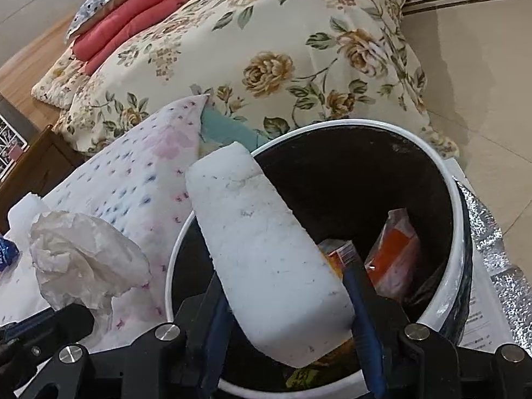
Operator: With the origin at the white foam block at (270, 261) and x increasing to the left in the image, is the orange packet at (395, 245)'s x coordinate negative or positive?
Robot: negative
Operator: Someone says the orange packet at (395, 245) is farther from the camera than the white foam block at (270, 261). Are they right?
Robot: yes
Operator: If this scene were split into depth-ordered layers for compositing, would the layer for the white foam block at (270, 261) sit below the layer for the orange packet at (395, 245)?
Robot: no
